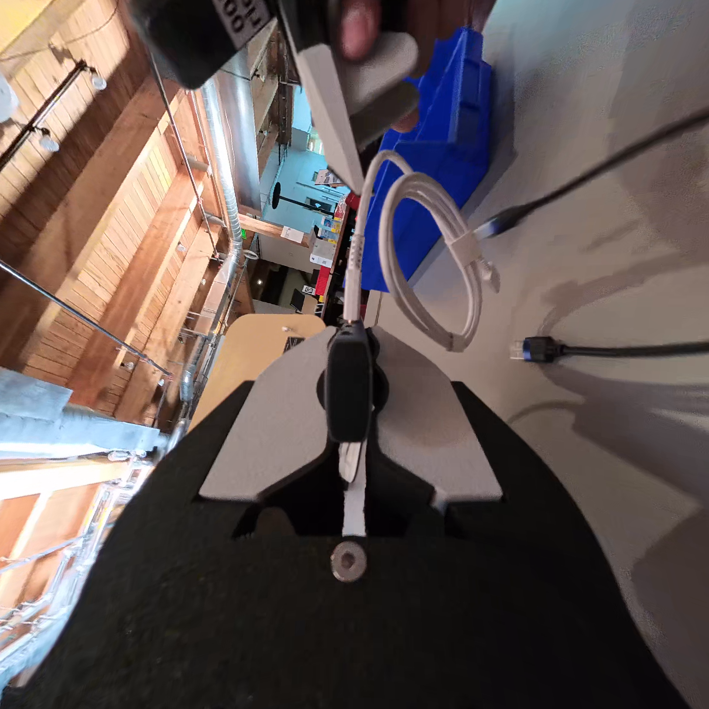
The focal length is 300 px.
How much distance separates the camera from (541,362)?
6.70 inches

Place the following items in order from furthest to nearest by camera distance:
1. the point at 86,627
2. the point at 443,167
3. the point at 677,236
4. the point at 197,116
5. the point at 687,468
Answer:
1. the point at 197,116
2. the point at 443,167
3. the point at 677,236
4. the point at 687,468
5. the point at 86,627

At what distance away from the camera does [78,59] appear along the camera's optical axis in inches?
107.24

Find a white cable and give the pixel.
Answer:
(433, 269)

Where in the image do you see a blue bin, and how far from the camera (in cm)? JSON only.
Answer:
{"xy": [441, 153], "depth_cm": 29.3}

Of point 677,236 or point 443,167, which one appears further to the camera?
point 443,167

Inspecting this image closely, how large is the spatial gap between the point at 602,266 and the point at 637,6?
6.41 inches

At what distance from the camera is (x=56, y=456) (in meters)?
2.573

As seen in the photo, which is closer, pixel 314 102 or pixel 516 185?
pixel 314 102

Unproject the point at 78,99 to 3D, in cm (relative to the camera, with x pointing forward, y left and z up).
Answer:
(281.9, 261.9, 241.6)

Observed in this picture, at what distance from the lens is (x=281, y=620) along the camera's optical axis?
4.3 centimetres

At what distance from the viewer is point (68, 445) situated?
2.628 meters

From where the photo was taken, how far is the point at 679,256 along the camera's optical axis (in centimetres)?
12.0

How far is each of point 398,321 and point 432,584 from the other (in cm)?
47.0

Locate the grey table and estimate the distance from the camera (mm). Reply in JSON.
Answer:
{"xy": [575, 115], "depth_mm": 201}

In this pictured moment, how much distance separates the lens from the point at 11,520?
3.072 m

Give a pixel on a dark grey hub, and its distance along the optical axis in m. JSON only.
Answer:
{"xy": [349, 383], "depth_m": 0.073}

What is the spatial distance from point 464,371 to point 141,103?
16.483 feet

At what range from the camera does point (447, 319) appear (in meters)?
0.315

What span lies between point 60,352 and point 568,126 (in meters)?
4.670

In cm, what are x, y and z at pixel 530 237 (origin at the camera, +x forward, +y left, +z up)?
(21.6, -12.8, 8.5)
